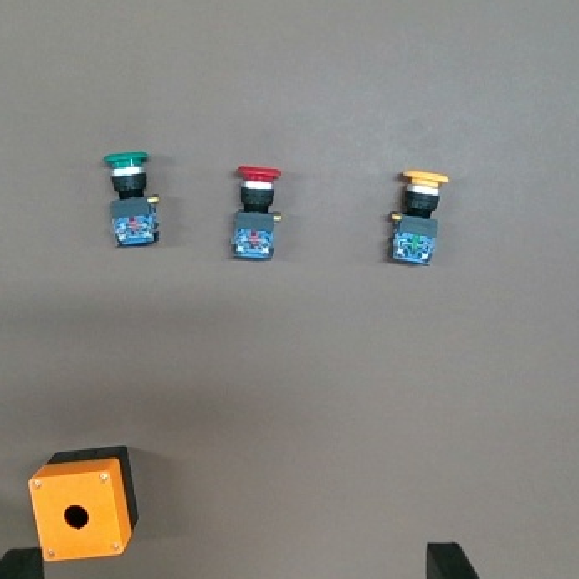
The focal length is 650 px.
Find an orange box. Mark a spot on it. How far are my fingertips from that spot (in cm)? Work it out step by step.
Where the fingertips would meet: at (235, 556), depth ~ 16.4 cm
Orange box: at (82, 489), depth ~ 55.6 cm
Forward = object depth - fingertip depth = 55.6 - 16.4 = 39.2 cm
Right of the fingertips ~ -15.8 cm
Down from the fingertips ~ 8.6 cm
Total distance = sqrt(forward**2 + right**2 + down**2) = sqrt(39.2**2 + (-15.8)**2 + 8.6**2) = 43.1 cm
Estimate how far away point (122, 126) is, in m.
0.562
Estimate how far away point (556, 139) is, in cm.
55.8
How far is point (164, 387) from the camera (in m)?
0.602
